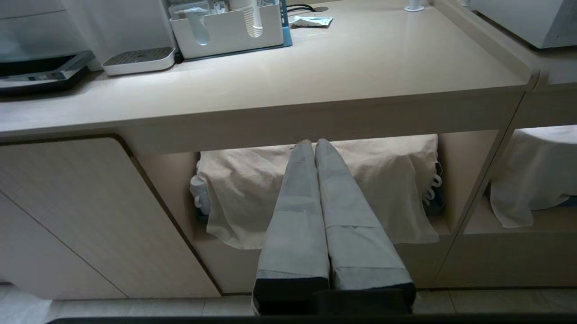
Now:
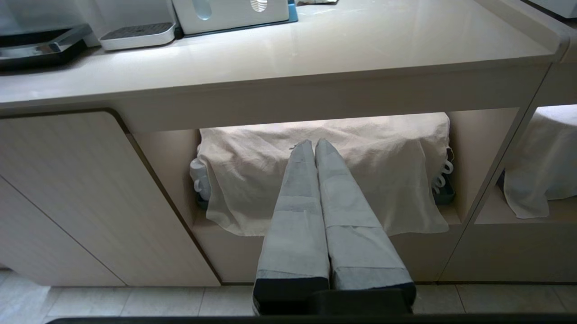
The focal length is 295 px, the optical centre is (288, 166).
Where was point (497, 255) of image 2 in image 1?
[486, 263]
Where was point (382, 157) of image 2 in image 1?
[374, 173]
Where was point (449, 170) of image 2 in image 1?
[438, 183]
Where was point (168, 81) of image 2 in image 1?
[171, 109]
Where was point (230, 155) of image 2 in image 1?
[228, 171]
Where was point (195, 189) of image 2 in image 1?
[196, 205]
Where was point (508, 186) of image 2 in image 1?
[494, 197]
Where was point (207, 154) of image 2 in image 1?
[207, 171]
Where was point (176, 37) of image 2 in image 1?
[176, 61]
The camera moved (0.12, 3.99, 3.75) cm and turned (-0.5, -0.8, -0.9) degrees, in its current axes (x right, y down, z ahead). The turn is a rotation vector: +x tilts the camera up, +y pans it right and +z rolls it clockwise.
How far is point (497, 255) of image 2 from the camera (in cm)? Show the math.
Match in image 1: (486, 263)
Lens distortion: small
Without the rotation = (486, 263) rotated by (0.5, 0.8, 0.9) degrees = (490, 264)
Shift in y = 264 − 255 = 9 px, too small to triangulate
Estimated depth ≈ 94.7 cm
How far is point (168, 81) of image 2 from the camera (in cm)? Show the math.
Match in image 1: (171, 109)
Lens distortion: small
Without the rotation = (171, 109) rotated by (0.5, 0.8, 0.9) degrees = (176, 105)
Shift in y = 105 − 81 = 24 px
Pixels from centre = 105 − 166 = -61 px
Depth = (focal length × move down − pixels from centre × move ahead) / shift = (295 × 3.99 − (-61) × 3.75) / 24 = (1177.05 − (-228.75)) / 24 = 1405.8 / 24 = 58.6 cm
